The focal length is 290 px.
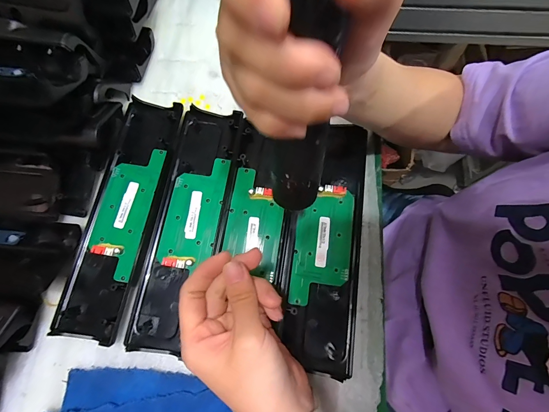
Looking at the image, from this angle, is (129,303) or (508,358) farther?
(129,303)

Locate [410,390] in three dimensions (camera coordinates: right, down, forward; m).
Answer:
(0.169, 0.229, 0.363)

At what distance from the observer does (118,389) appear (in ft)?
0.84

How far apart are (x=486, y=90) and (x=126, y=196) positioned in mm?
359

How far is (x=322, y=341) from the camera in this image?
269 mm

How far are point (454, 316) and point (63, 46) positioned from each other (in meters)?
0.43

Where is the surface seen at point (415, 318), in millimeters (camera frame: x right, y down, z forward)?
(165, 132, 341)

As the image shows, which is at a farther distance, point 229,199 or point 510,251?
point 229,199

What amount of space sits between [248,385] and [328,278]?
119 millimetres

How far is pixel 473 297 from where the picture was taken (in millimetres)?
255

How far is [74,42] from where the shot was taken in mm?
275

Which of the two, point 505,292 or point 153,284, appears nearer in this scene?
point 505,292

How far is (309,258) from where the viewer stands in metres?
0.28

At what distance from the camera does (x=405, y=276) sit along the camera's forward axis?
1.197 feet

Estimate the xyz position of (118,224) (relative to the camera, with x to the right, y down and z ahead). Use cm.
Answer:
(-15.7, 1.8, 29.1)

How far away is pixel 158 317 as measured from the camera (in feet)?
0.90

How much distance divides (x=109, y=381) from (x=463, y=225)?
0.35 metres

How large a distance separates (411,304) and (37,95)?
44.1 centimetres

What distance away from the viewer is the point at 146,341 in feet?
0.86

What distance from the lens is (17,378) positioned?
267 millimetres

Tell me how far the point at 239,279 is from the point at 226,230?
9.0 centimetres
